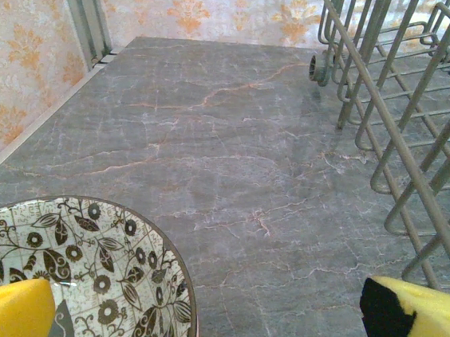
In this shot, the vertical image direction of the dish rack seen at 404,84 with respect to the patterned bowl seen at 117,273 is up.
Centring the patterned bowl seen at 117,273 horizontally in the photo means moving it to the right.
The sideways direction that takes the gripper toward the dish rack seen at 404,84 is right.
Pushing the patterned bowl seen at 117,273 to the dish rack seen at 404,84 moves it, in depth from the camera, farther
